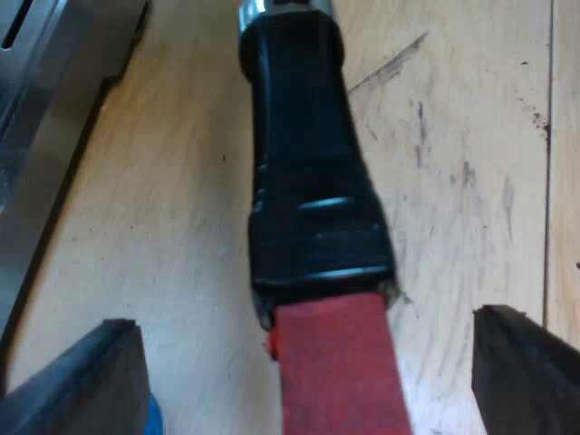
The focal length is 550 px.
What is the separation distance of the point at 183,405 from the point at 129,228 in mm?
94

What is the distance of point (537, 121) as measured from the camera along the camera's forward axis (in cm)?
31.4

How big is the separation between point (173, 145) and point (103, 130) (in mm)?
41

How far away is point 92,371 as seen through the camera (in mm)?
93

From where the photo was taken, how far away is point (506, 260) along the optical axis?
0.917 feet

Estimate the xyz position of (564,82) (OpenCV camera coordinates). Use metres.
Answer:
(0.157, -0.088, 0.326)

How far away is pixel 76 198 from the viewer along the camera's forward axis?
291mm

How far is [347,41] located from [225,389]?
0.711ft

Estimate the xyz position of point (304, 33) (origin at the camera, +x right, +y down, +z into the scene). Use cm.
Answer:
(0.3, -6.8, 18.9)

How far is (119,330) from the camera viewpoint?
0.350 ft

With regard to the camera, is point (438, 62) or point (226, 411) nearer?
point (226, 411)

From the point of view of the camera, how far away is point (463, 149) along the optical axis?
30.7cm

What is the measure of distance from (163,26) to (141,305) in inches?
7.01

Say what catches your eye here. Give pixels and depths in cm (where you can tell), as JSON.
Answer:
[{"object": "table", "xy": [181, 227], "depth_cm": 28.5}, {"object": "machine", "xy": [45, 109], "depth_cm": 25.6}, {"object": "handle", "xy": [308, 181]}]

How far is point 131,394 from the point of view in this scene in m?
0.11

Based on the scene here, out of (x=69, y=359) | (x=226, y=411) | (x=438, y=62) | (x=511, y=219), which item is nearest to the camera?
(x=69, y=359)

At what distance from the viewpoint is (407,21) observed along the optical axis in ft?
1.13

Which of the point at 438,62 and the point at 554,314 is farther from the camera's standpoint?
the point at 438,62
